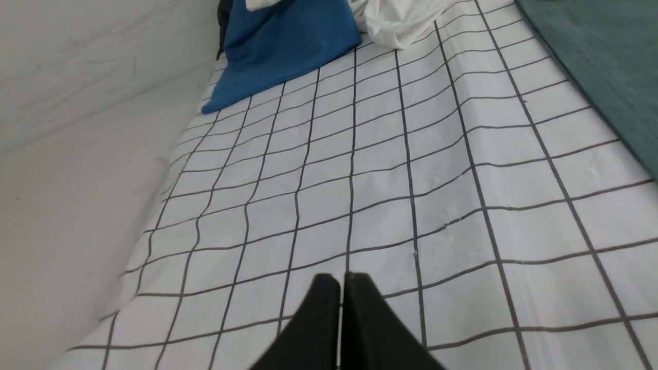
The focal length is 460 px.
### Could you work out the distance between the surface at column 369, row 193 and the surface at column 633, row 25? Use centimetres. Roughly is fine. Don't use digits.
Twenty-four centimetres.

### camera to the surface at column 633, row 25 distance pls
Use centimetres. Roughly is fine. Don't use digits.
Thirty-five centimetres.

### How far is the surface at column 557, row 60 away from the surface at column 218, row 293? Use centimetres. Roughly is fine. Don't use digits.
Thirty-two centimetres.

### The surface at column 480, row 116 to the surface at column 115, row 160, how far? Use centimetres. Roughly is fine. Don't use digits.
Fifty-three centimetres.

